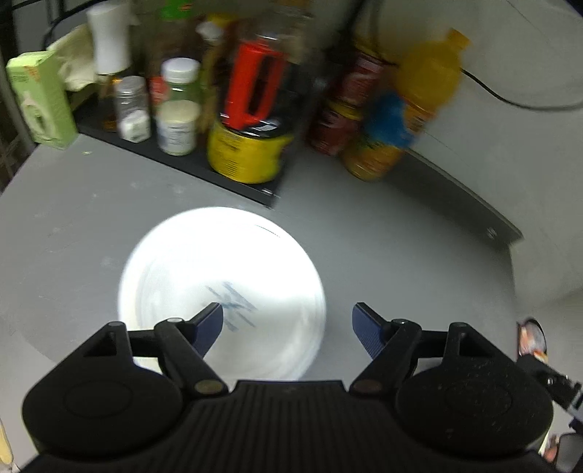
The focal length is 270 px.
By my estimate, the surface at (509, 286) is 46 cm from the camera.
Between the surface at (433, 244) and the surface at (334, 434), the nearer to the camera turns out to be the surface at (334, 434).
In camera coordinates, the surface at (130, 45) has a depth of 24 cm.
For the surface at (349, 253) versus the surface at (458, 218), the deeper object is the surface at (458, 218).
